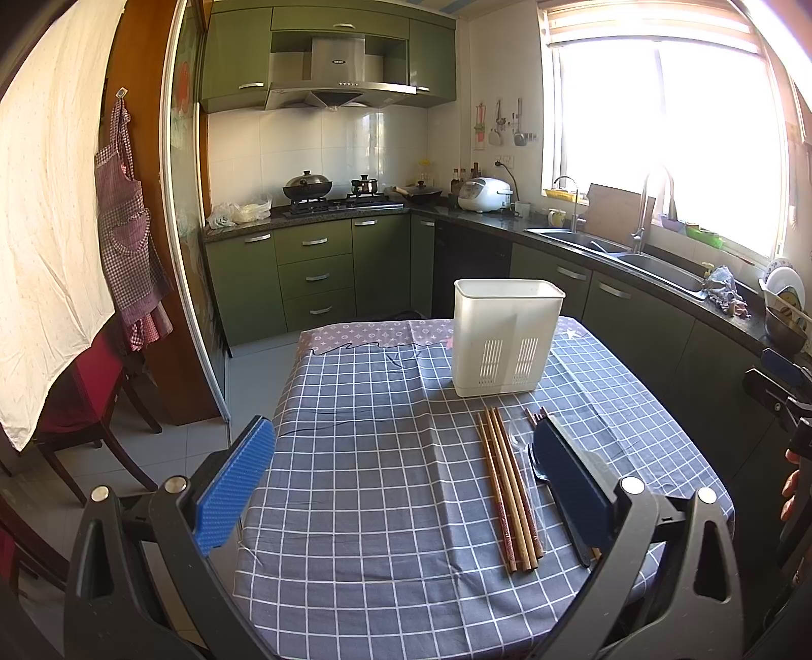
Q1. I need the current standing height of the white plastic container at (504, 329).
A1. ~15.8 cm

